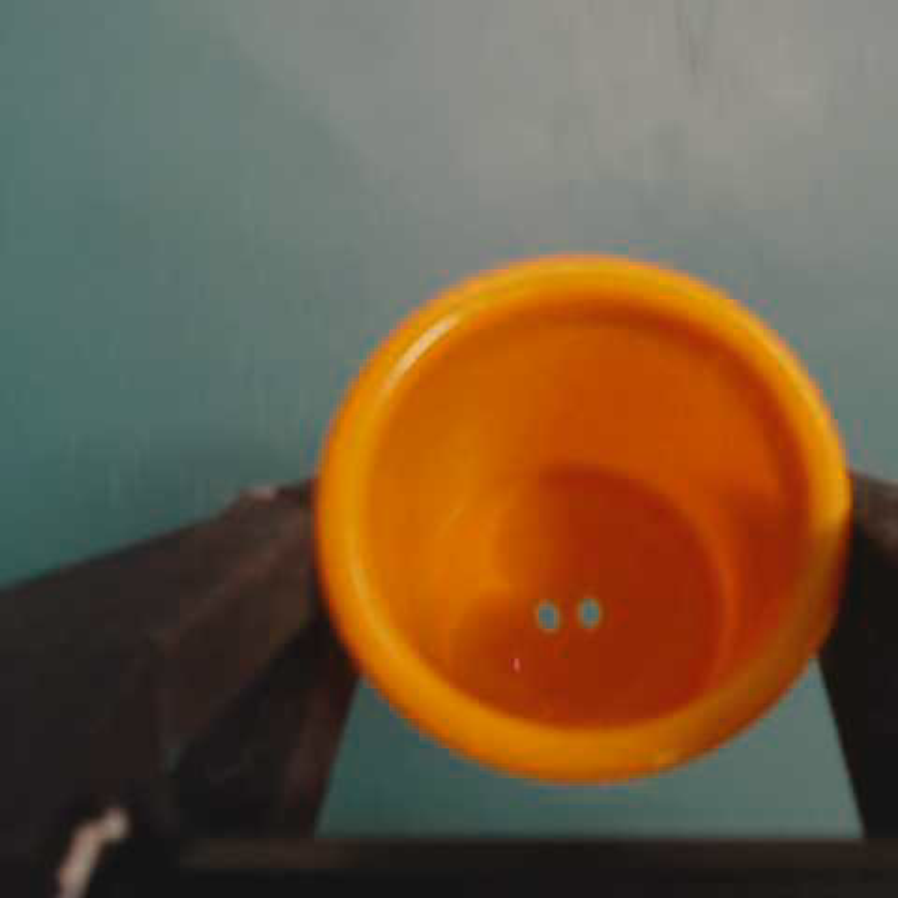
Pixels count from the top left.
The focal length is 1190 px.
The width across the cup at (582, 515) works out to 5.5 cm.
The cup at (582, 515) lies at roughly 15.7 cm from the camera.
